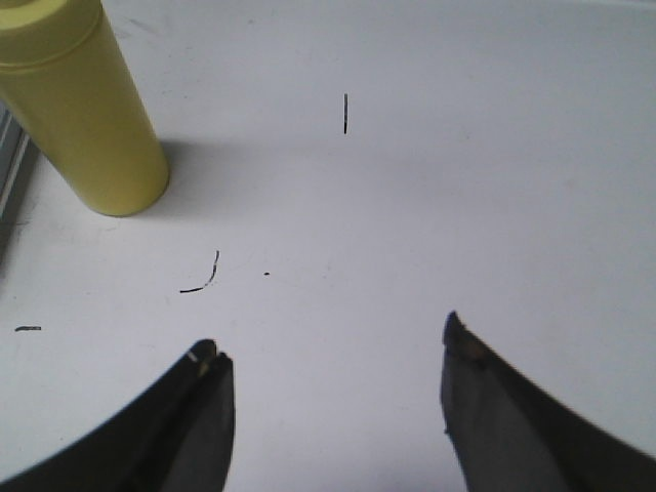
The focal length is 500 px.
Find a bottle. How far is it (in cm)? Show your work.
Pixel: (77, 103)
Endpoints: (22, 126), (132, 80)
Size in pixels = sqrt((132 - 22)^2 + (126 - 80)^2) = 119 px
Real size: about 6.0 cm
Distance = focal length * real size / size in pixels = 500 * 6.0 / 119 = 25.2 cm
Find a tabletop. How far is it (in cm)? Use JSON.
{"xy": [345, 114], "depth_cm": 40.0}
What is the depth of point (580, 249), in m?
0.359
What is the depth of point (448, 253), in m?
0.353
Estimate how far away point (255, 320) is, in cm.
32.4
